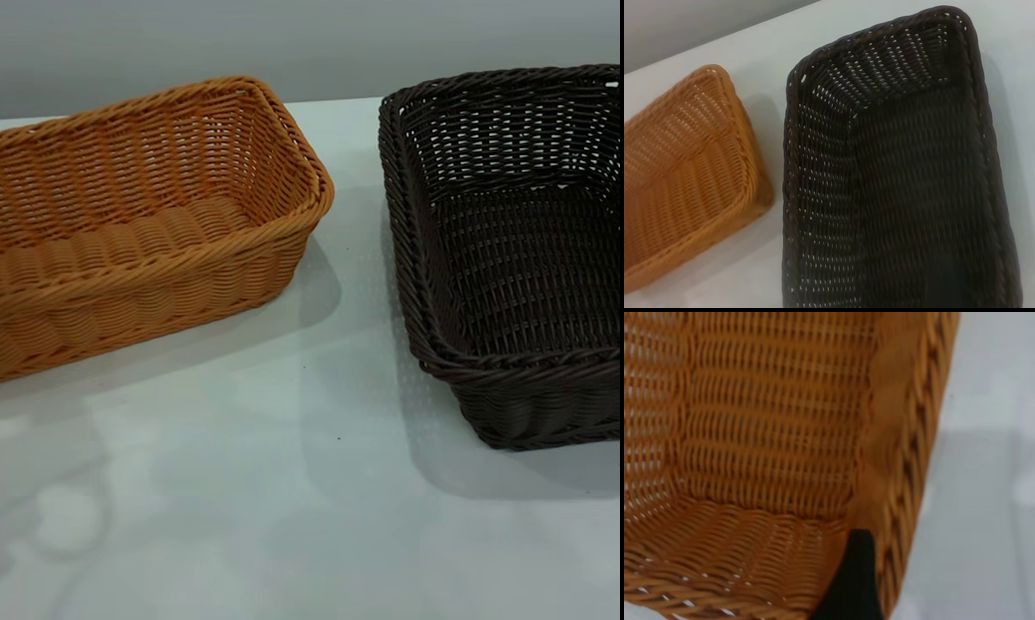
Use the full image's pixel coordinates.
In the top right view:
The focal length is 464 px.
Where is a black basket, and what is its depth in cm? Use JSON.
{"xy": [892, 186], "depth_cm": 50.0}
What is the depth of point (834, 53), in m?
0.492
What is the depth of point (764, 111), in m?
0.630
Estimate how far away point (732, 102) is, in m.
0.512
